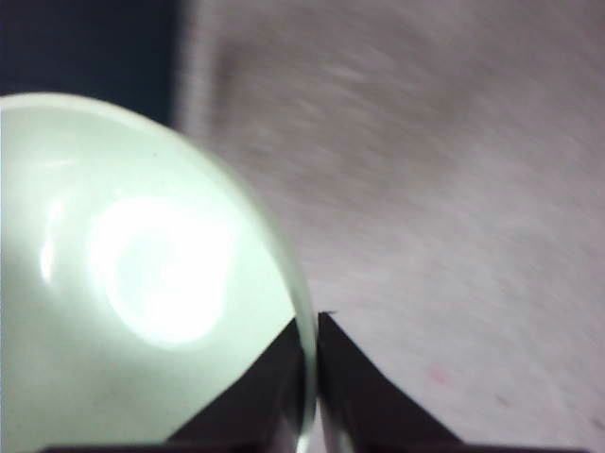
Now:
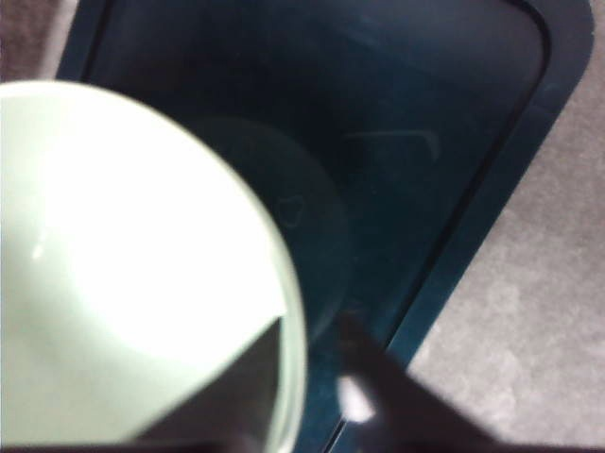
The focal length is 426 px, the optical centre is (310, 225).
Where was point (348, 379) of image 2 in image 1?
on the gripper
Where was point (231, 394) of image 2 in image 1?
on the gripper
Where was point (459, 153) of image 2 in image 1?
[158, 48]
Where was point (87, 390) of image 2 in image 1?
out of view
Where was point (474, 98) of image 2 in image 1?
[155, 14]
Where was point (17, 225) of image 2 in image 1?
out of view
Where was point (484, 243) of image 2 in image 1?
[194, 101]
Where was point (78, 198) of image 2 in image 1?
out of view
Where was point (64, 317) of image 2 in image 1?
out of view
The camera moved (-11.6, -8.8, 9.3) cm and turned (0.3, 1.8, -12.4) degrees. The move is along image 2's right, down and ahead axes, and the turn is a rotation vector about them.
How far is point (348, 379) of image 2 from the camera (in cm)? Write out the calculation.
In image 1: it moves with the camera, so can't triangulate
Estimated depth: about 9.6 cm
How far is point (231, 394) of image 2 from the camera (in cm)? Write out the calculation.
In image 1: it moves with the camera, so can't triangulate
Estimated depth: about 8.1 cm
